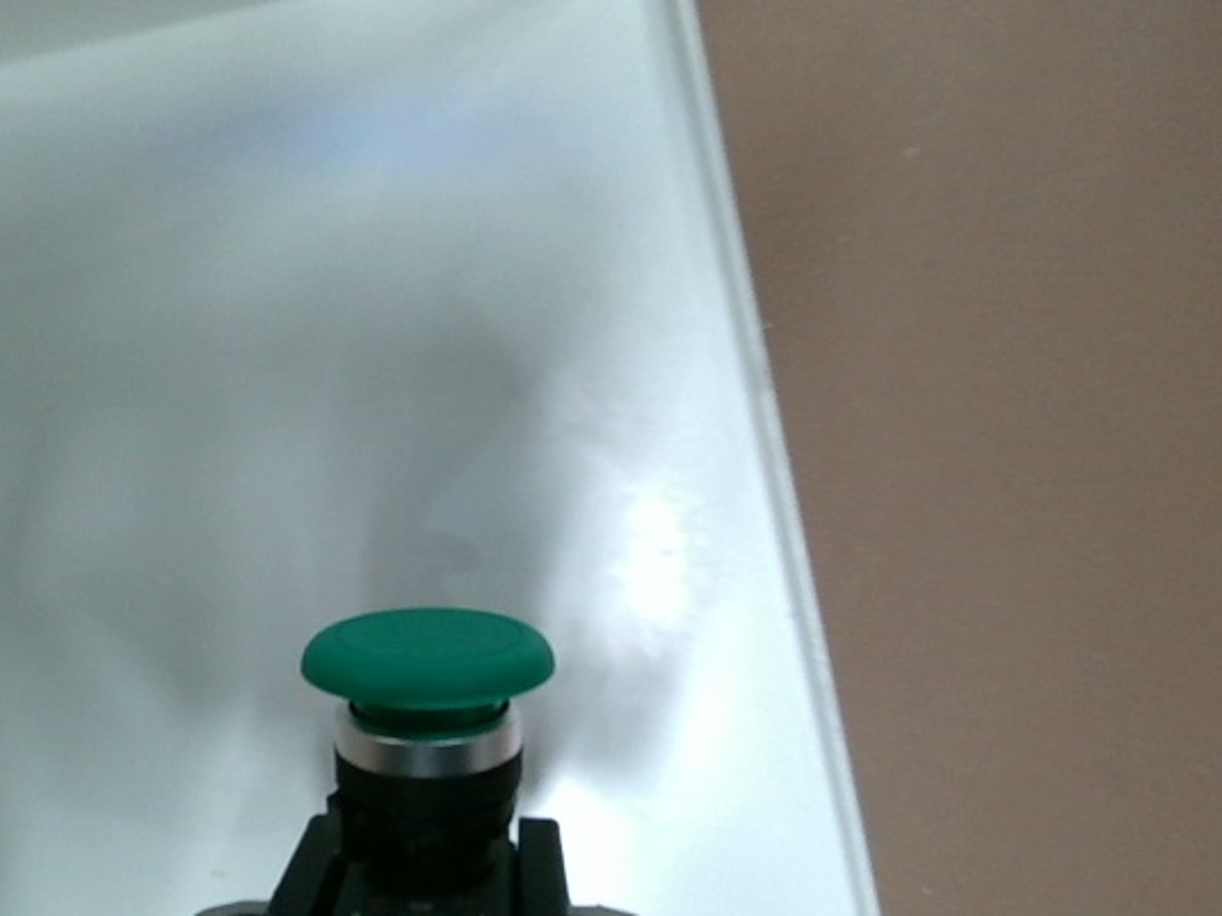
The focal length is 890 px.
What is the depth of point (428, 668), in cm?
13.6
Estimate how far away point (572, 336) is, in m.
0.189
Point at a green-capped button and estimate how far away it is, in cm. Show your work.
Location: (403, 661)
Opposite edges: (302, 662), (553, 662)
Size in pixels = 553 - 302 = 251 px
Real size ≈ 4.0 cm
Distance from the camera = focal length × real size / size in pixels = 890 × 4.0 / 251 = 14.2 cm
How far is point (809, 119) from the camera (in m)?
0.192
